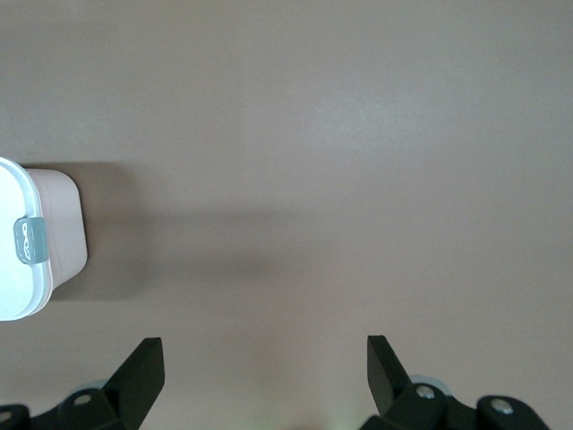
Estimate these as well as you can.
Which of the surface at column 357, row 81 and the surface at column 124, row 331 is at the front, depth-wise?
The surface at column 357, row 81
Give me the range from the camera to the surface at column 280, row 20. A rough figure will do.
About 56 centimetres
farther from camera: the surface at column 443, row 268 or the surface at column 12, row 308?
The surface at column 443, row 268
